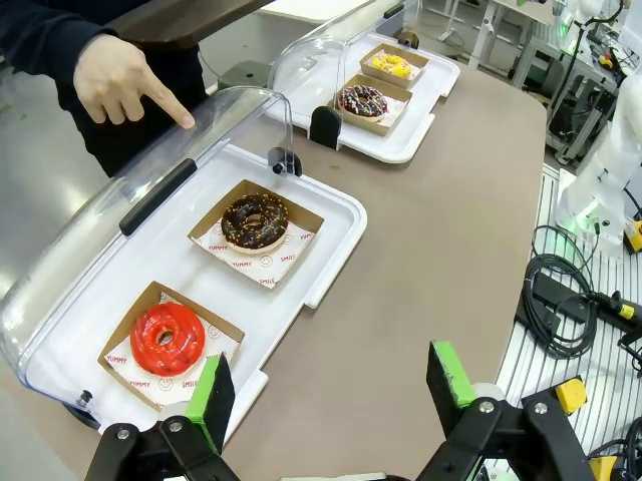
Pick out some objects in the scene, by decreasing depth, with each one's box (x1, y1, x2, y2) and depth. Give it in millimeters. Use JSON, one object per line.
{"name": "brown cardboard tray", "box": [360, 43, 429, 89], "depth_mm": 803}
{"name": "yellow donut", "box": [372, 54, 411, 78], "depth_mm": 744}
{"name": "brown cardboard tray", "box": [329, 74, 412, 136], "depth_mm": 702}
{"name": "chocolate donut with sprinkles", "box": [339, 85, 387, 122], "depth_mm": 646}
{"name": "white tray with clear lid", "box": [269, 0, 459, 163], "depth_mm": 630}
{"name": "brown cardboard tray", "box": [188, 179, 324, 288], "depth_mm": 512}
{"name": "chocolate donut with sprinkles", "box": [221, 193, 288, 254], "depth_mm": 488}
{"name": "brown cardboard tray", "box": [97, 282, 245, 411], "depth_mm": 423}
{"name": "red glazed donut", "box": [130, 303, 205, 377], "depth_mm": 396}
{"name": "white tray with clear lid", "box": [0, 88, 367, 437], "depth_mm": 242}

